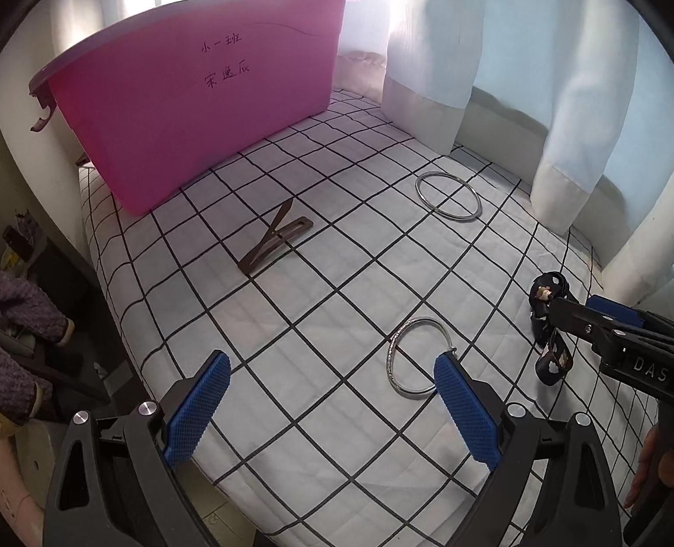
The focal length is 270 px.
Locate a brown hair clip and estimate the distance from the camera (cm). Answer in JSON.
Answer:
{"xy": [274, 244], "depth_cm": 19.5}

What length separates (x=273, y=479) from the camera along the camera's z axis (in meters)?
0.115

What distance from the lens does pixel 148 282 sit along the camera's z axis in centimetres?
17.7

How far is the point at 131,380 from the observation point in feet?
2.565

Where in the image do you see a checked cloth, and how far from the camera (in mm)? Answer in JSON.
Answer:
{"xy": [332, 275], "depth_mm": 190}

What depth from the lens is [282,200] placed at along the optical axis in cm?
22.9

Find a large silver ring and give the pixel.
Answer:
[447, 197]

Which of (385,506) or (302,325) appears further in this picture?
(302,325)

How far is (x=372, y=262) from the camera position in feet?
0.648

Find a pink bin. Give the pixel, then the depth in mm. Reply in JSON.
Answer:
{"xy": [192, 108], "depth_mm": 179}

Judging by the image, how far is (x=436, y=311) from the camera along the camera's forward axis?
17.8 cm

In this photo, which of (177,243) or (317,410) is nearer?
(317,410)

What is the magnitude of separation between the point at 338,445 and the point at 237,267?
0.460 ft

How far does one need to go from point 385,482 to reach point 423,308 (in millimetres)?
118

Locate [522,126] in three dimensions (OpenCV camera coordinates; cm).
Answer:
(23.4, -18.7, 24.0)

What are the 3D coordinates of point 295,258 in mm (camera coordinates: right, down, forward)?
(-30, -11, 196)

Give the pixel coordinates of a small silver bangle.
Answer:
(414, 356)

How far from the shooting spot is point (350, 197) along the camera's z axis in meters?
0.234

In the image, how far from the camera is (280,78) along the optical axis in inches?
8.98

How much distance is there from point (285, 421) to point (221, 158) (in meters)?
0.258

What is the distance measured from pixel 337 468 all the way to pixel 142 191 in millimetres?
274

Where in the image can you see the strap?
[548,327]
